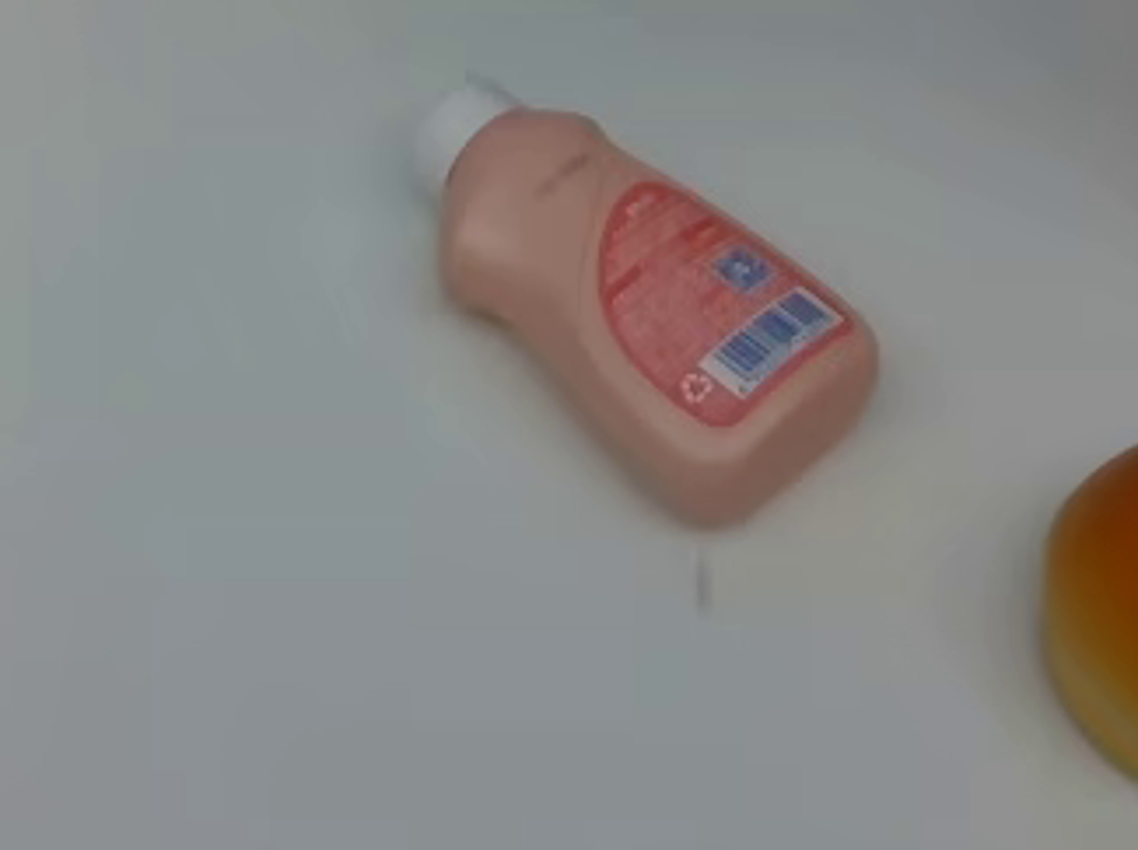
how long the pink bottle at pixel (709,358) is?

112 millimeters

